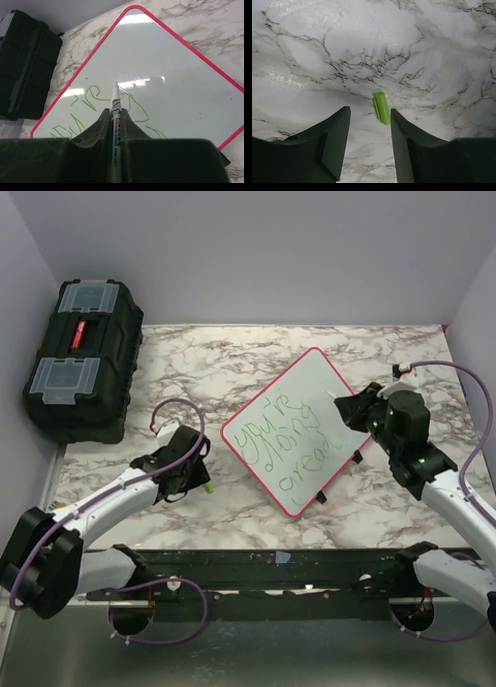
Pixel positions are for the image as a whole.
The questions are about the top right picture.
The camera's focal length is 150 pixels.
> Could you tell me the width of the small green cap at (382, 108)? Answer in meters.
Something like 0.015 m.
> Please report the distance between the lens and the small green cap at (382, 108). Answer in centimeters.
Maybe 17.7 cm.
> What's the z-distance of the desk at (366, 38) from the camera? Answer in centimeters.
Roughly 15.6 cm from the viewpoint.
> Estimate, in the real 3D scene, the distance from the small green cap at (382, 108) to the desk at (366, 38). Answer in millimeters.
About 80 mm, straight-line.
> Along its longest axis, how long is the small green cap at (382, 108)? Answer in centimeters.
Best guess, 4.2 cm.
